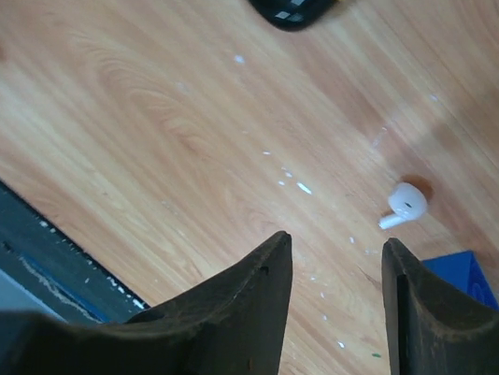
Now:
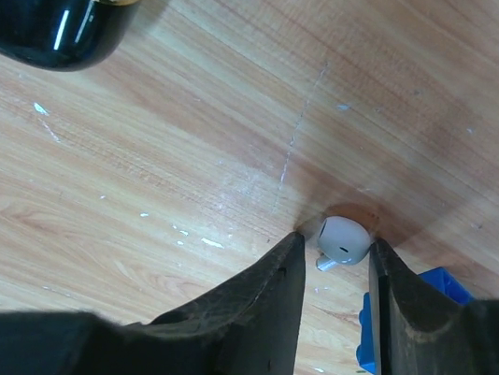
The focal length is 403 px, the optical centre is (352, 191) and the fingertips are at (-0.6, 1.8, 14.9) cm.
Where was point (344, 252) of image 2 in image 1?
[408, 207]
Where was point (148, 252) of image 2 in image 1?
[253, 186]
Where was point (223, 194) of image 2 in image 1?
[329, 148]
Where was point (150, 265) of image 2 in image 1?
[250, 198]
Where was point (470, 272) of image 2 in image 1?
[492, 261]
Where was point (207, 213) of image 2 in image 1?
[312, 161]
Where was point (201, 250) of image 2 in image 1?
[293, 192]
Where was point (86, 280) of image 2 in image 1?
[196, 202]
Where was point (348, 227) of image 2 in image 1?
[414, 192]
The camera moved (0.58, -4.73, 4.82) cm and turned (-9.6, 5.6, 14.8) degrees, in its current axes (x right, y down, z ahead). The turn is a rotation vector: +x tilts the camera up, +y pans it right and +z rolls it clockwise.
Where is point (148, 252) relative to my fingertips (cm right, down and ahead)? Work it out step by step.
Match in image 1: (253, 186)
Lens distortion: small
Without the rotation = (253, 186) rotated by (9.6, -5.6, -14.8) degrees = (202, 149)
Parallax in y = 149 - 252 = -103 px
Pixels from centre = 149 - 191 = -42 px
Depth = (focal length * move down - pixels from centre * move ahead) / parallax = (403 * (-4.73) - (-42) * 4.82) / (-103) = (-1906.19 - (-202.44)) / (-103) = -1703.75 / (-103) = 16.5 cm
Right of the camera = (x - centre x) * depth / focal length = (148 - 352) * 16.5 / 403 = -8.4 cm
Down from the camera = (y - centre y) * depth / focal length = (252 - 191) * 16.5 / 403 = 2.5 cm
Offset = (right, down, depth) - fingertips = (-8.4, 2.5, 16.5) - (-0.6, 1.8, 14.9) = (-7.8, 0.7, 1.6) cm
Would closing now pinch that exact spot? no
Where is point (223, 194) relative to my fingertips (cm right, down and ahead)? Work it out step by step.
Match in image 1: (329, 148)
Lens distortion: small
Without the rotation = (329, 148) rotated by (9.6, -5.6, -14.8) degrees = (268, 91)
Parallax in y = 91 - 194 = -103 px
Pixels from centre = 91 - 191 = -100 px
Depth = (focal length * move down - pixels from centre * move ahead) / parallax = (403 * (-4.73) - (-100) * 4.82) / (-103) = (-1906.19 - (-482)) / (-103) = -1424.19 / (-103) = 13.8 cm
Right of the camera = (x - centre x) * depth / focal length = (223 - 352) * 13.8 / 403 = -4.4 cm
Down from the camera = (y - centre y) * depth / focal length = (194 - 191) * 13.8 / 403 = 0.1 cm
Offset = (right, down, depth) - fingertips = (-4.4, 0.1, 13.8) - (-0.6, 1.8, 14.9) = (-3.8, -1.7, -1.1) cm
Would closing now pinch that exact spot? no
